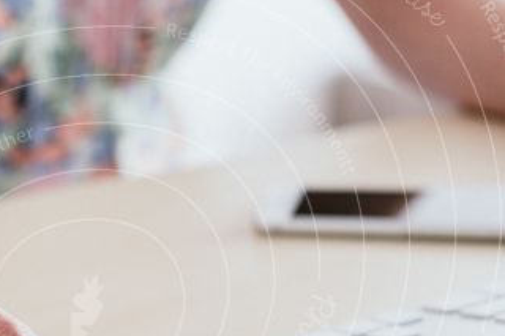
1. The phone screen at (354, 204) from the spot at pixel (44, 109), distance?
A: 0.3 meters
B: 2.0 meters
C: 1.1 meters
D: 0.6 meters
A
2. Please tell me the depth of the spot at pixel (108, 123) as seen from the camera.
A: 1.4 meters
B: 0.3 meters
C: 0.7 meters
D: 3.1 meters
A
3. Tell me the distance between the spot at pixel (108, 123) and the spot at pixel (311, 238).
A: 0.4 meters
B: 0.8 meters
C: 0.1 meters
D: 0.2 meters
A
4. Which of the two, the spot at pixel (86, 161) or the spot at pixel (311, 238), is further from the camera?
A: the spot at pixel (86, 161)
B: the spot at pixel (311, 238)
A
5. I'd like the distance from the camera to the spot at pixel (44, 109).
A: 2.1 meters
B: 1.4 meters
B
